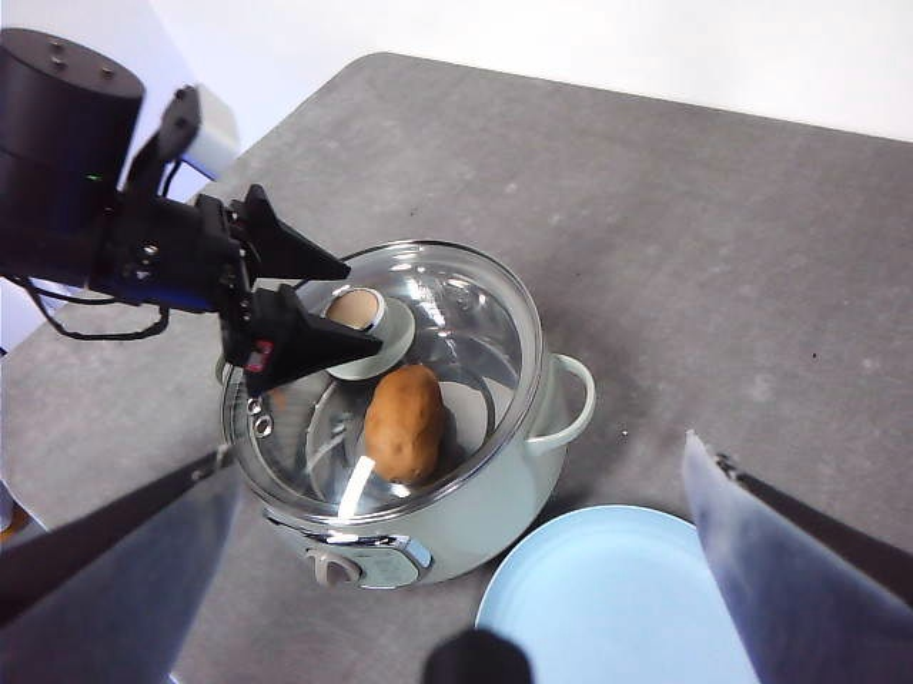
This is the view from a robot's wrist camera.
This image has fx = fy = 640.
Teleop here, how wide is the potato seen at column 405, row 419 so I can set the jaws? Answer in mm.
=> 60 mm
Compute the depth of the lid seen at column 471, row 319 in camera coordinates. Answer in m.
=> 0.529 m
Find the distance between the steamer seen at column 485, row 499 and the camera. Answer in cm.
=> 41.9 cm
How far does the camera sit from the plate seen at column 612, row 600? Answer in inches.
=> 18.0 in
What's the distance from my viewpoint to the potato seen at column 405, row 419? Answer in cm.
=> 46.6 cm
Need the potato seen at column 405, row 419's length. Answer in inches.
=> 3.6 in
